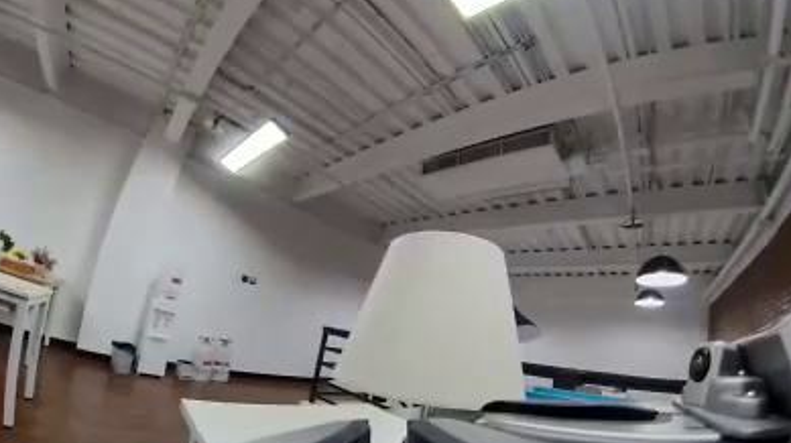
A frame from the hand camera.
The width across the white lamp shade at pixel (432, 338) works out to 151 mm.
